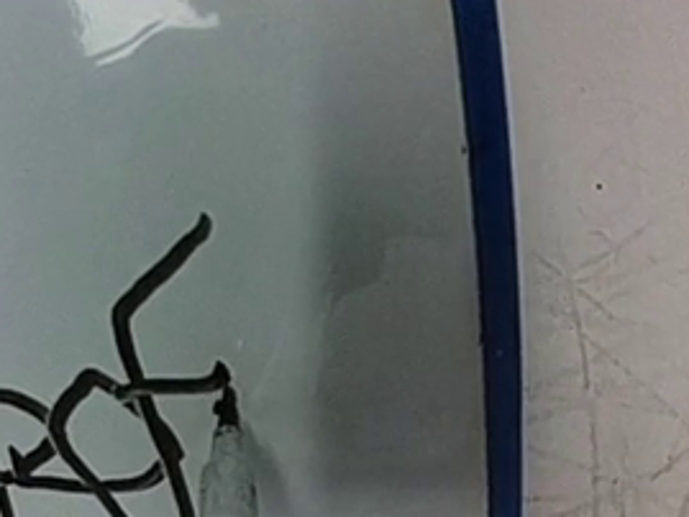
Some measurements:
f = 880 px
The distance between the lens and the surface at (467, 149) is 4.6 inches.
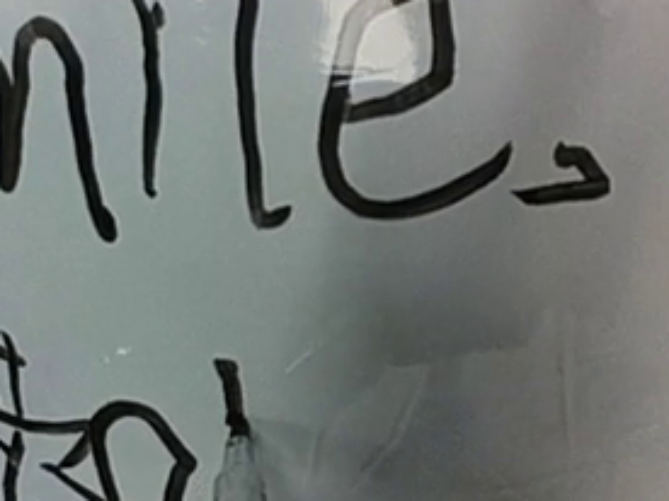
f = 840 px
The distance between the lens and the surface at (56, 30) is 4.5 inches.
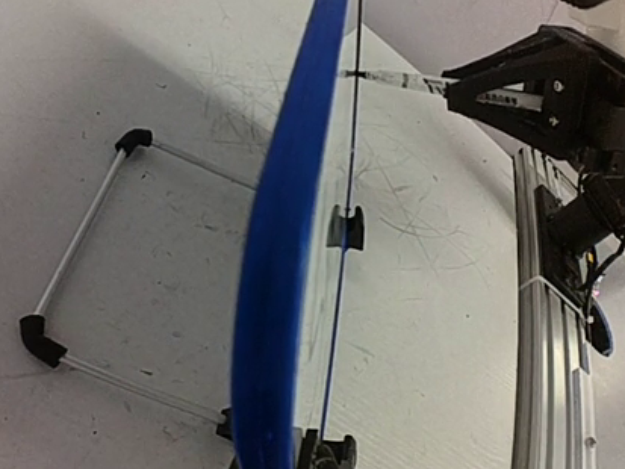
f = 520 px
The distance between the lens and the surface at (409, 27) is 26.6 inches.
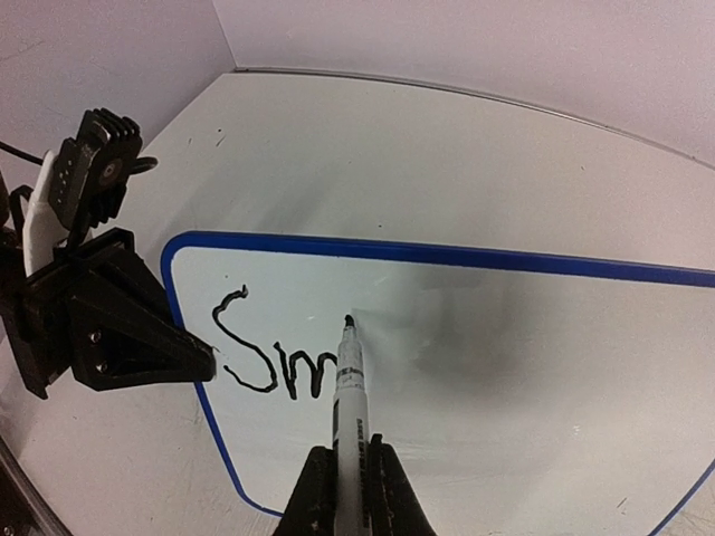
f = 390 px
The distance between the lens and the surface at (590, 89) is 16.6 inches.
